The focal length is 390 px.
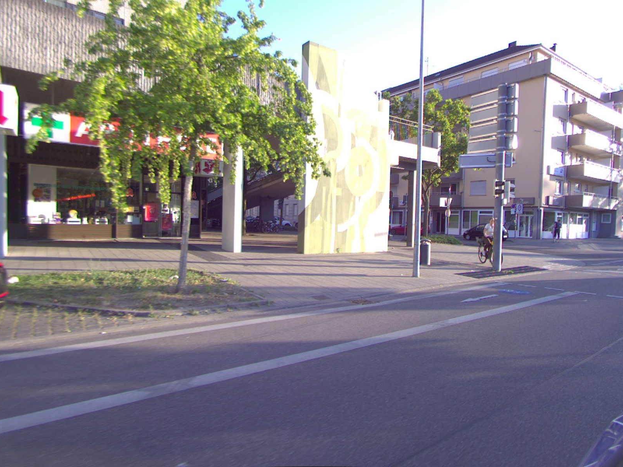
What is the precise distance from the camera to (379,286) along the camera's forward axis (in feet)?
30.7

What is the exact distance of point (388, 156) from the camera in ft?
59.0

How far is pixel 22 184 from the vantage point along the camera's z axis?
1573cm

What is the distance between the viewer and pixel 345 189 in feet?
54.4

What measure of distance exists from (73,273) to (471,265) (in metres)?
12.3

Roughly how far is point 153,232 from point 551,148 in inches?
1306

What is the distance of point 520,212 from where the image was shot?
111 feet

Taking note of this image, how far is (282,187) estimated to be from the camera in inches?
1181

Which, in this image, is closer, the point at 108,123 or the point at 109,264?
the point at 108,123

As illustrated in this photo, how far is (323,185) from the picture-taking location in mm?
15858

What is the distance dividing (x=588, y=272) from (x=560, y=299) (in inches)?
244

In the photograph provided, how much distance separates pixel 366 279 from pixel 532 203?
101ft

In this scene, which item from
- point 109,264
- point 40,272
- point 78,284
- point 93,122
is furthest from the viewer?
point 109,264

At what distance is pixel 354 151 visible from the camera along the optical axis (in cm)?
1679

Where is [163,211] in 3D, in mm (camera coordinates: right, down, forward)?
(-7912, -1158, 20736)

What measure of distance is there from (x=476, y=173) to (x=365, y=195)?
2615 cm

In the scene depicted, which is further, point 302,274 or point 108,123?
point 302,274

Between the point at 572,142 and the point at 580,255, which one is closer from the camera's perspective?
the point at 580,255

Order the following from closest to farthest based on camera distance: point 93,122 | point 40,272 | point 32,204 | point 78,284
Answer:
point 93,122
point 78,284
point 40,272
point 32,204

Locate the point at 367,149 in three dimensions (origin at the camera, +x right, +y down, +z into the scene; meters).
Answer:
(2.53, -3.62, 17.23)

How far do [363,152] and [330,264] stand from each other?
21.2 feet

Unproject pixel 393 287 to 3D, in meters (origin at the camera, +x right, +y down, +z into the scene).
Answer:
(1.98, 1.25, 9.39)

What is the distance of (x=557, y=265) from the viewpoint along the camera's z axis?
15.2 m
